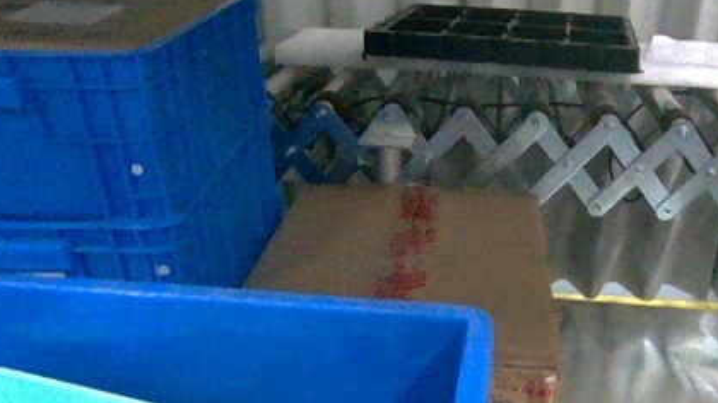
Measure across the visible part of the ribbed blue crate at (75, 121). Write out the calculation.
Real span ~ 15.6 cm
Edge pixels: (68, 53), (87, 221)
Span in pixels = sqrt((87 - 68)**2 + (221 - 53)**2) = 169 px
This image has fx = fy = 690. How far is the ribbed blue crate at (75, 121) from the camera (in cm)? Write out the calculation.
Distance = focal length * real span / span in pixels = 690 * 15.6 / 169 = 63.7 cm
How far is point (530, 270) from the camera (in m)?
0.896
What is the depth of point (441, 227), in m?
0.979
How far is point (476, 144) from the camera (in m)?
1.093
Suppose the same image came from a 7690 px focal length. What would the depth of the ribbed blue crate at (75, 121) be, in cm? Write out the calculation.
Distance = focal length * real span / span in pixels = 7690 * 15.6 / 169 = 709.8 cm
